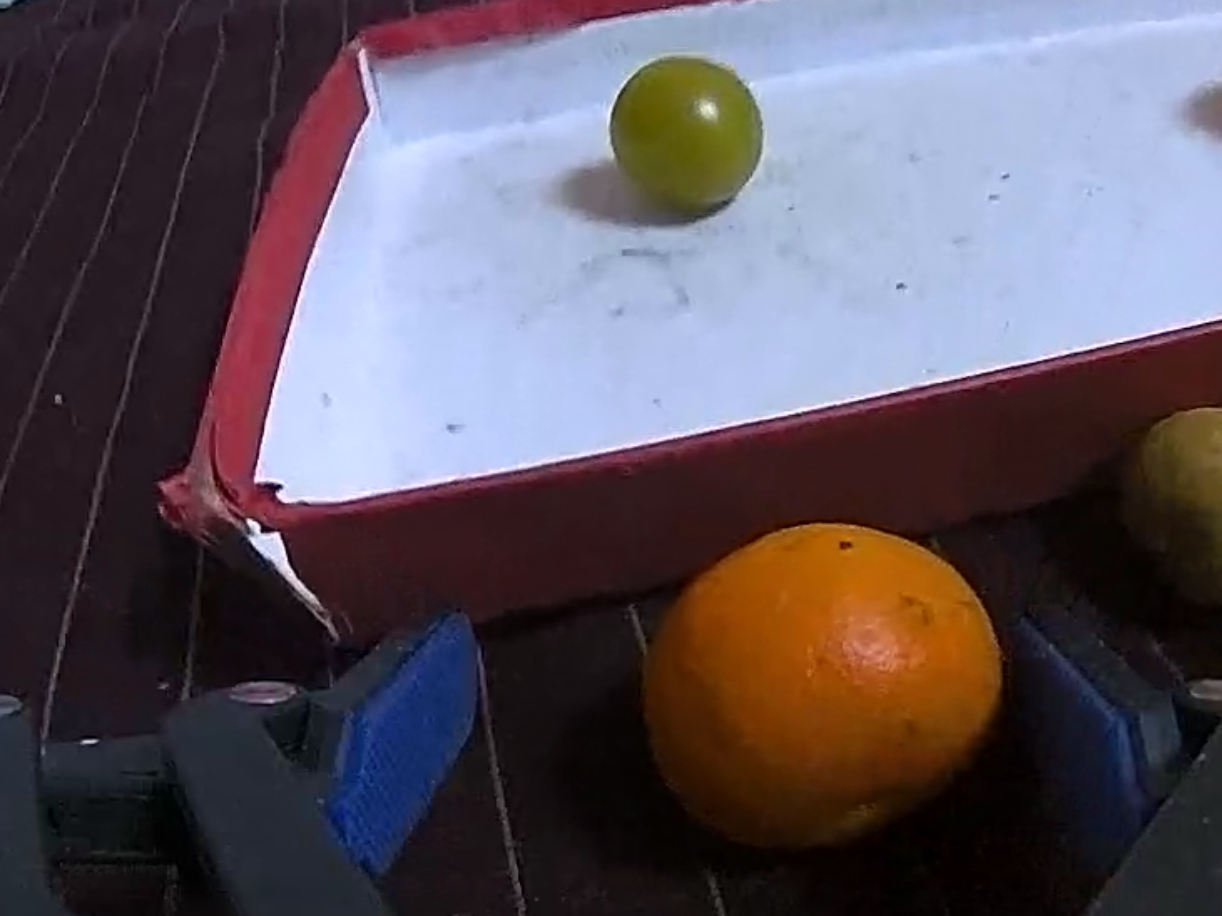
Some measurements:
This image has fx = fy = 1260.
Operator: If this photo were cropped to just its left half, would most of the red-walled tray at (1028, 223) survive the crop?
Robot: no
Operator: For an observer way out past the orange at (824, 676) and the green fruit at (686, 132), facing the camera, which would be the foreground object, the orange at (824, 676) or the green fruit at (686, 132)?
Robot: the green fruit
Operator: Which vertical line of a 3x3 composition grid lies farther from the red-walled tray at (1028, 223): right or left?
Robot: left
